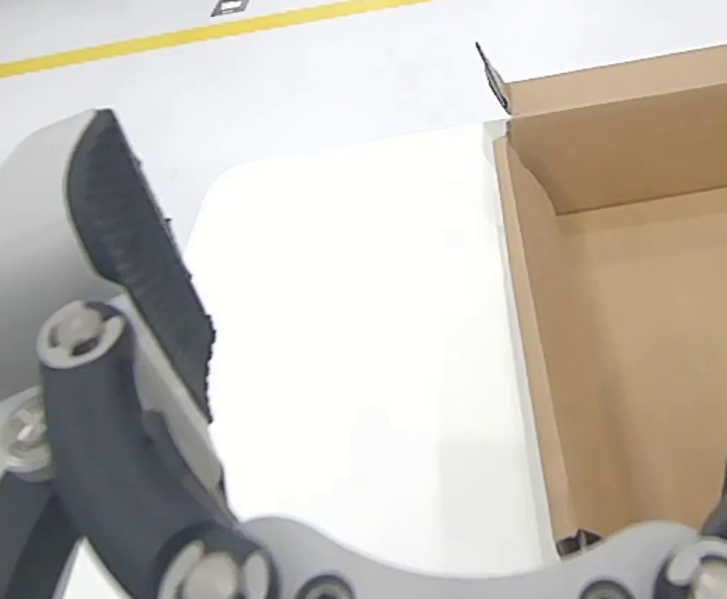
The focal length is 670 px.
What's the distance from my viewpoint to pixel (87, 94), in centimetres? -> 207.9 cm.
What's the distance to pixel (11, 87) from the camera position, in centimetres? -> 222.4 cm.
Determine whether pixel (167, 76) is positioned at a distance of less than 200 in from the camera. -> Yes.
